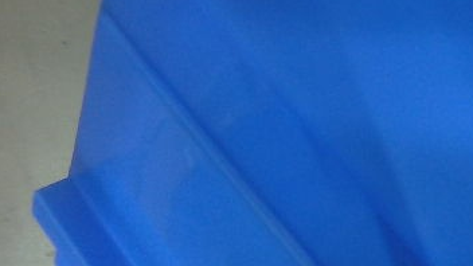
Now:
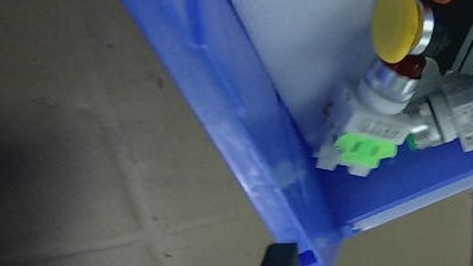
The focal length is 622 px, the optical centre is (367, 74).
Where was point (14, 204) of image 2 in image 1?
out of view
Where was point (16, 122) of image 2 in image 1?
out of view
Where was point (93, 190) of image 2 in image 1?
out of view
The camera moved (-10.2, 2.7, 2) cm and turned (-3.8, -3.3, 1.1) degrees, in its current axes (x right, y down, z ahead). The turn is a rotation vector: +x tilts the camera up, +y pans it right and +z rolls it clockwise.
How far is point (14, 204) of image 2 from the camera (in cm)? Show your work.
Match in image 1: out of view, so can't triangulate
Depth by eye ~ 35.8 cm
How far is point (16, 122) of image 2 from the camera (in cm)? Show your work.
Match in image 1: out of view, so can't triangulate
Depth by eye ~ 33.0 cm
